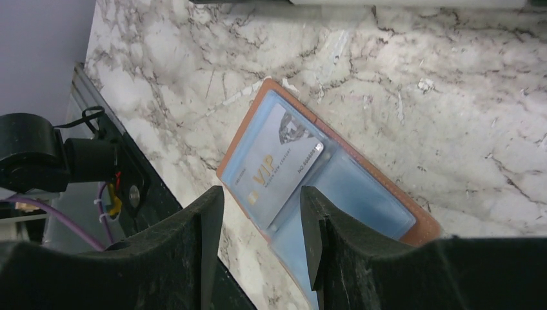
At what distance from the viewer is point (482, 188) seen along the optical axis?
13.8cm

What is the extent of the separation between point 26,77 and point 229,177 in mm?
547

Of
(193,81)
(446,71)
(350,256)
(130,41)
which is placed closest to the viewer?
(350,256)

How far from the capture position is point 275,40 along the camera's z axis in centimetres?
22.4

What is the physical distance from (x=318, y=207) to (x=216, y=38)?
0.226 m

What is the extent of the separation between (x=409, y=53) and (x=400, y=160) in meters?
0.062

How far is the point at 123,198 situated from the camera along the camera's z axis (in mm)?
401

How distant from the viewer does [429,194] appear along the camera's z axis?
153 mm

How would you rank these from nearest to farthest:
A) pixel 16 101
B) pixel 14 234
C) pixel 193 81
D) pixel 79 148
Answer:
pixel 193 81, pixel 79 148, pixel 16 101, pixel 14 234

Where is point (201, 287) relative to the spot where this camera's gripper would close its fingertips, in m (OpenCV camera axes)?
(-0.020, 0.029, -0.047)

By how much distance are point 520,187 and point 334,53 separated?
12.8 centimetres

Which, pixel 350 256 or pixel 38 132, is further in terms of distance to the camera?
pixel 38 132

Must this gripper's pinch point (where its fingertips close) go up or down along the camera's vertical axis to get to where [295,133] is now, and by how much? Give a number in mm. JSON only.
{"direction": "up", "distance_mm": 35}

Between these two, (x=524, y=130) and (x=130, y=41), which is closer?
(x=524, y=130)

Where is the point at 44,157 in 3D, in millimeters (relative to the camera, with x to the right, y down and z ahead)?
(-267, 0, 318)

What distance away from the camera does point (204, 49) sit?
0.286 m

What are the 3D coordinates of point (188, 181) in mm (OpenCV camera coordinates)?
(-96, 27, 307)

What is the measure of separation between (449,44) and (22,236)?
2799mm

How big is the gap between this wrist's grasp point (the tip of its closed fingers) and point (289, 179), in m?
0.057

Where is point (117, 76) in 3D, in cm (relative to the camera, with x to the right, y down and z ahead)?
(-24.7, -12.6, 43.4)

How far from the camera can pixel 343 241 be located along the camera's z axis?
0.247 ft

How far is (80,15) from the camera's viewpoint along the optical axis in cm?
52.7

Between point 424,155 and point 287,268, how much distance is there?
12.7cm

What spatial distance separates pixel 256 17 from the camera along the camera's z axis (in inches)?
9.39

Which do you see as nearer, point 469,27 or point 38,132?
point 469,27

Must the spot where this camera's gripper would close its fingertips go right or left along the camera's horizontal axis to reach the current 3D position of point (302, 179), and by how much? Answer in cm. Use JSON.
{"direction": "right", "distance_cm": 2.5}

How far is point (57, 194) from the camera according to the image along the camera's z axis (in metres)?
0.356
